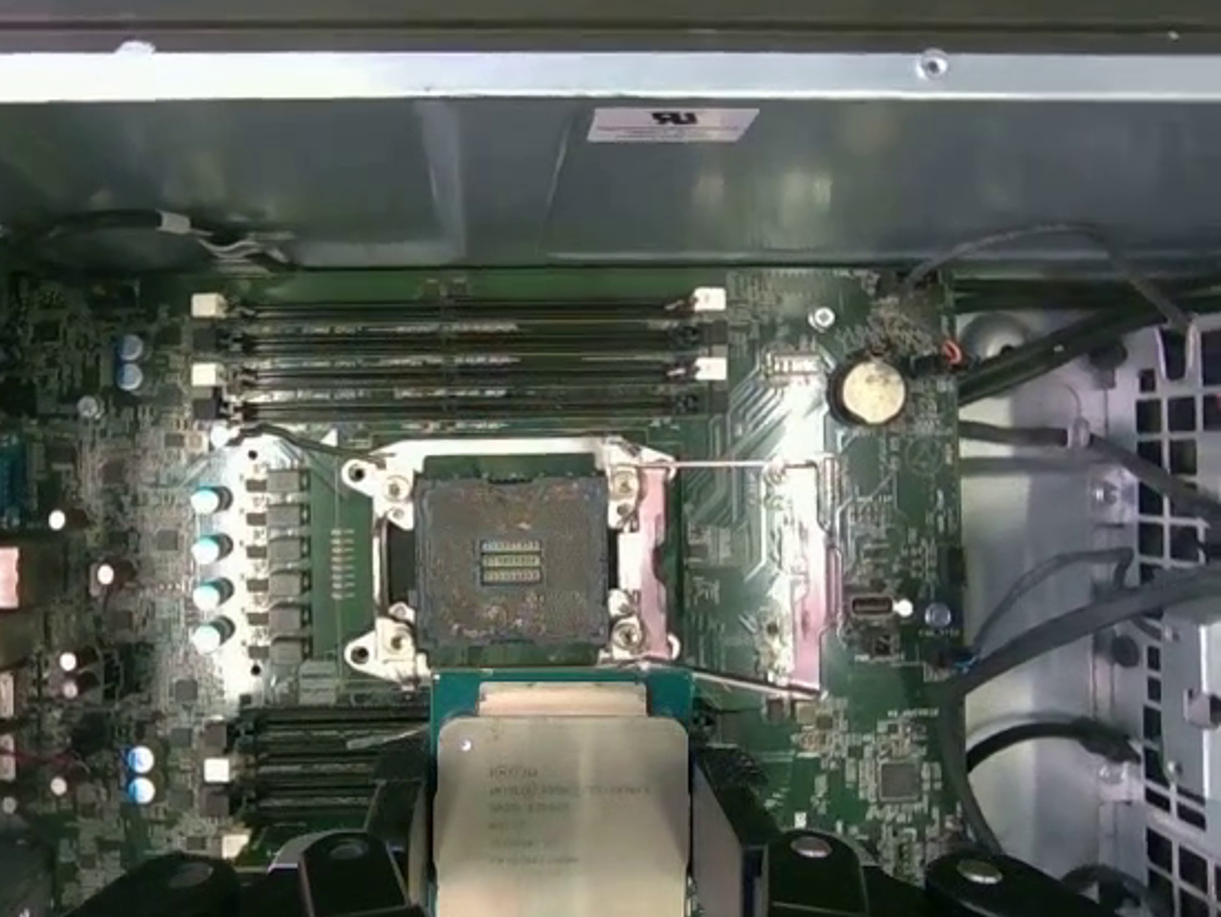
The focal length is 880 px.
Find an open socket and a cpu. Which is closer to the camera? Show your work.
Open socket: at (507, 558), depth ≈ 27.4 cm
Cpu: at (556, 791), depth ≈ 14.4 cm
Depths: 14.4 < 27.4
Closer: cpu
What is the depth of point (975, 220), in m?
0.23
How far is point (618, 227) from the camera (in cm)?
24.2
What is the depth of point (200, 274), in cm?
27.5
